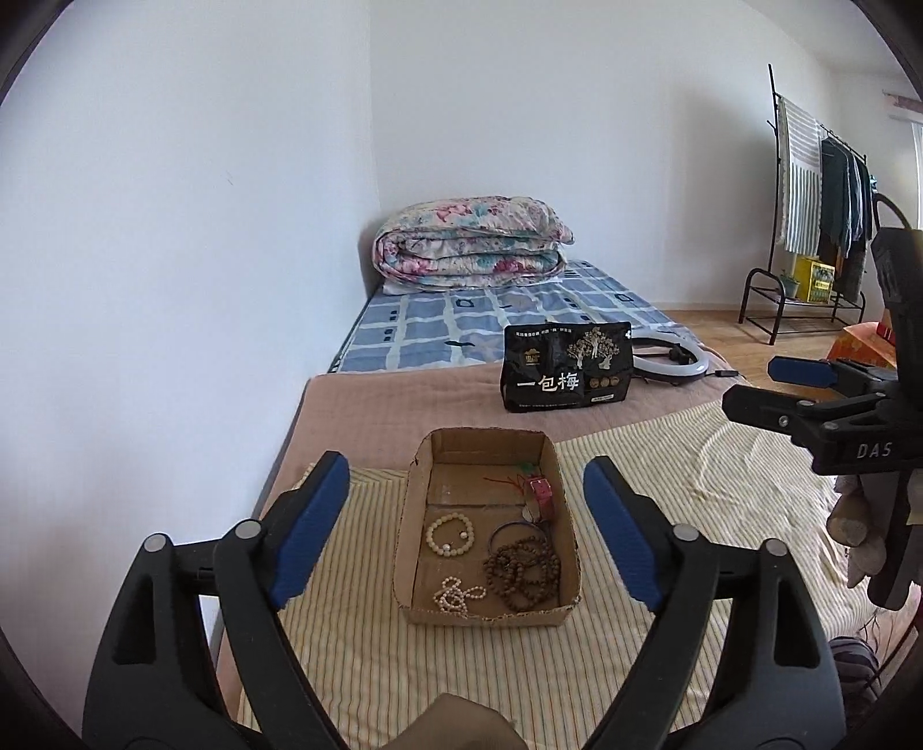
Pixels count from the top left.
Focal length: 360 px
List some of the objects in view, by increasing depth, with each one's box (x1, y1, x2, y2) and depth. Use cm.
brown bead necklace: [484, 536, 560, 613]; 33.5 cm
brown cardboard box: [393, 428, 580, 627]; 48.2 cm
black snack bag: [500, 322, 633, 412]; 58.8 cm
white ring light: [631, 329, 711, 384]; 63.4 cm
folded floral quilt: [373, 196, 573, 293]; 123.4 cm

